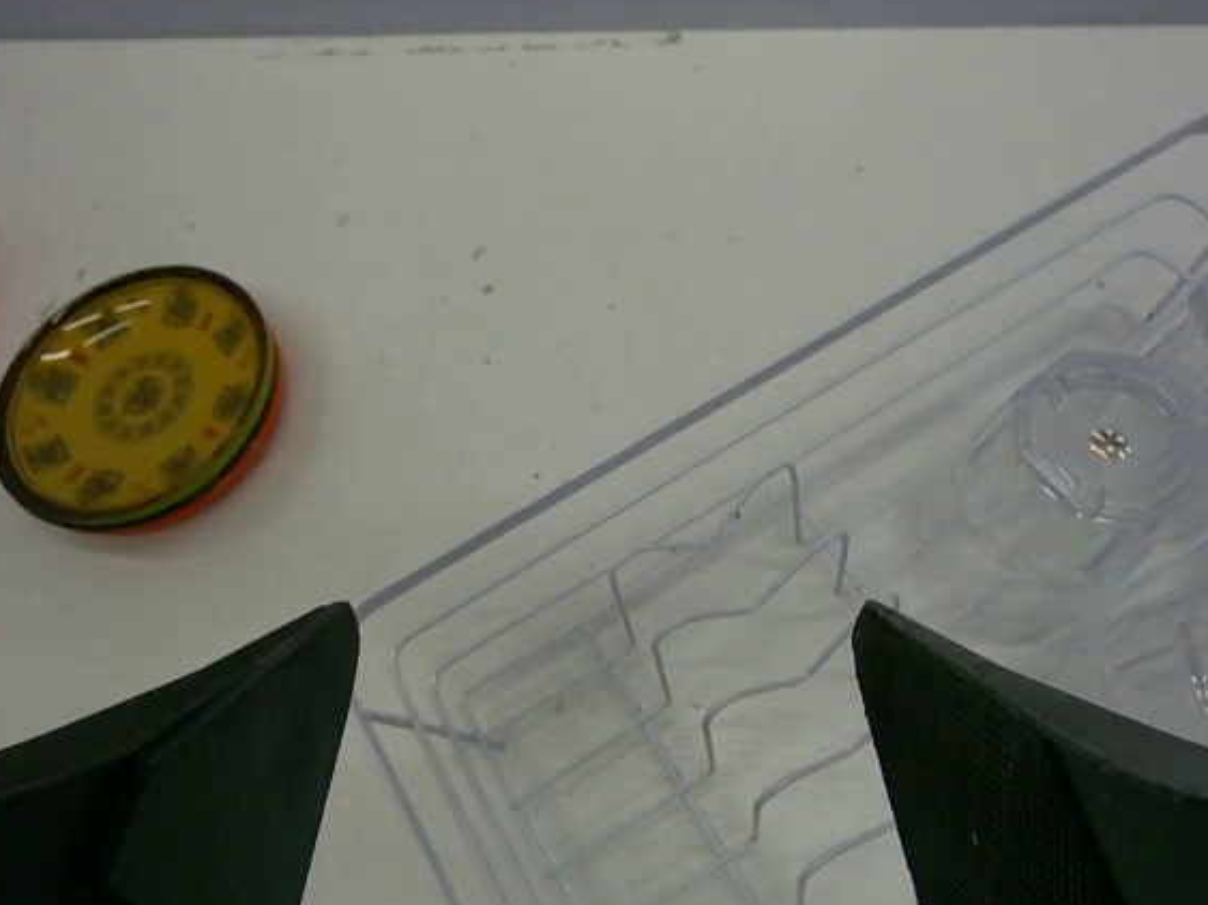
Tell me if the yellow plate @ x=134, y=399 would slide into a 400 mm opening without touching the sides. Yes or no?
yes
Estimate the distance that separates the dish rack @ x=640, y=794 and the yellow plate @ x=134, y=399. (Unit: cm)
Around 32.5 cm, point to point.
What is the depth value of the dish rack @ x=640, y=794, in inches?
Looks like 13.9 in.
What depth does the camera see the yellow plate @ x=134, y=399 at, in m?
I'd estimate 0.436 m.
